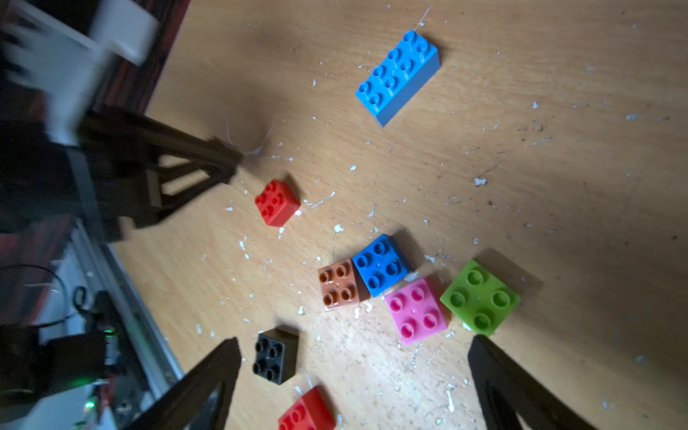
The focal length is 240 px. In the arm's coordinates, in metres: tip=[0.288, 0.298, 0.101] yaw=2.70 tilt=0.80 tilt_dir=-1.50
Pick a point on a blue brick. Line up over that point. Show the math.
Blue brick: pixel (382, 264)
Going straight down, the gripper lands at: (400, 317)
Offset right in the image ~ -0.012 m
Offset up in the image ~ 0.033 m
Image right, in the arm's axes = (cos(yaw), sin(yaw)) = (cos(2.70), sin(2.70)) = (-0.904, 0.427)
Image up, in the arm's axes = (-sin(yaw), cos(yaw)) = (-0.427, -0.904)
Move = offset right * image right + offset up * image up = -0.012 * (-0.904, 0.427) + 0.033 * (-0.427, -0.904) = (-0.003, -0.035) m
New position = tip + move = (0.288, 0.298) + (-0.003, -0.035) = (0.285, 0.263) m
Distance to move = sqrt((-0.003)**2 + (-0.035)**2) = 0.035 m
Already lined up (within 0.02 m)? 0.035 >= 0.02, so no
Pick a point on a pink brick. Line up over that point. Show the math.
Pink brick: pixel (416, 310)
Going straight down, the gripper lands at: (400, 317)
Offset right in the image ~ 0.011 m
Offset up in the image ~ 0.005 m
Image right, in the arm's axes = (cos(yaw), sin(yaw)) = (cos(2.70), sin(2.70)) = (-0.904, 0.427)
Image up, in the arm's axes = (-sin(yaw), cos(yaw)) = (-0.427, -0.904)
Move = offset right * image right + offset up * image up = 0.011 * (-0.904, 0.427) + 0.005 * (-0.427, -0.904) = (-0.012, 0.000) m
New position = tip + move = (0.288, 0.298) + (-0.012, 0.000) = (0.276, 0.298) m
Distance to move = sqrt((-0.012)**2 + 0.000**2) = 0.012 m
Already lined up (within 0.02 m)? 0.012 < 0.02, so yes
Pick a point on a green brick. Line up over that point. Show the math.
Green brick: pixel (479, 297)
Going straight down, the gripper lands at: (400, 317)
Offset right in the image ~ 0.048 m
Offset up in the image ~ 0.015 m
Image right, in the arm's axes = (cos(yaw), sin(yaw)) = (cos(2.70), sin(2.70)) = (-0.904, 0.427)
Image up, in the arm's axes = (-sin(yaw), cos(yaw)) = (-0.427, -0.904)
Move = offset right * image right + offset up * image up = 0.048 * (-0.904, 0.427) + 0.015 * (-0.427, -0.904) = (-0.050, 0.007) m
New position = tip + move = (0.288, 0.298) + (-0.050, 0.007) = (0.238, 0.305) m
Distance to move = sqrt((-0.050)**2 + 0.007**2) = 0.050 m
Already lined up (within 0.02 m)? 0.050 >= 0.02, so no
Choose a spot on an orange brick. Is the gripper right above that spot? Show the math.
Orange brick: pixel (341, 284)
Going straight down, the gripper lands at: (400, 317)
Offset right in the image ~ -0.045 m
Offset up in the image ~ 0.018 m
Image right, in the arm's axes = (cos(yaw), sin(yaw)) = (cos(2.70), sin(2.70)) = (-0.904, 0.427)
Image up, in the arm's axes = (-sin(yaw), cos(yaw)) = (-0.427, -0.904)
Move = offset right * image right + offset up * image up = -0.045 * (-0.904, 0.427) + 0.018 * (-0.427, -0.904) = (0.033, -0.035) m
New position = tip + move = (0.288, 0.298) + (0.033, -0.035) = (0.321, 0.263) m
Distance to move = sqrt(0.033**2 + (-0.035)**2) = 0.048 m
Lined up (within 0.02 m)? 0.048 >= 0.02, so no
